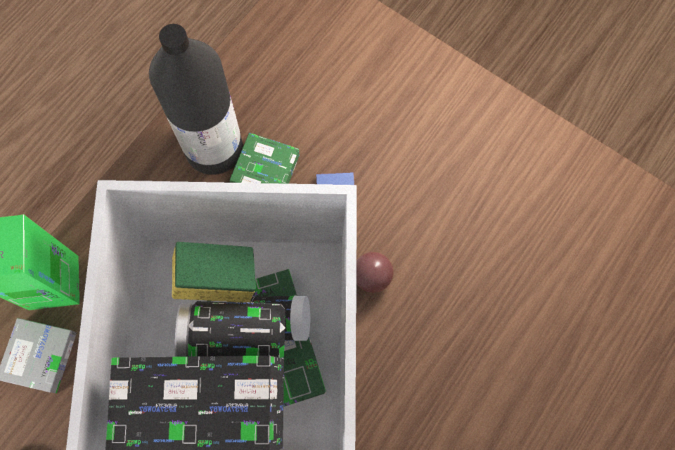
Input: the depth at the spot at (x=80, y=63)? Use a full sentence.
Output: Looking through the camera, the spot at (x=80, y=63) is about 76.1 in away.
Input: the depth at the bottle seen at (x=196, y=100)? Use a full sentence.
Output: Looking through the camera, the bottle seen at (x=196, y=100) is about 33.2 in away.
Input: the depth at the spot at (x=290, y=404)? Use a full sentence.
Output: Looking through the camera, the spot at (x=290, y=404) is about 38.1 in away.
Input: the depth at the spot at (x=330, y=182)? Use a full sentence.
Output: Looking through the camera, the spot at (x=330, y=182) is about 41.4 in away.
Input: the depth at the box seen at (x=36, y=355)? Use a full sentence.
Output: Looking through the camera, the box seen at (x=36, y=355) is about 37.8 in away.
Input: the depth at the ball seen at (x=373, y=272)? Use a full sentence.
Output: Looking through the camera, the ball seen at (x=373, y=272) is about 38.2 in away.
Input: Guess how far the spot at (x=143, y=133) is from the lens. Use a full sentence.
Output: The photo places the spot at (x=143, y=133) at a depth of 42.6 in.
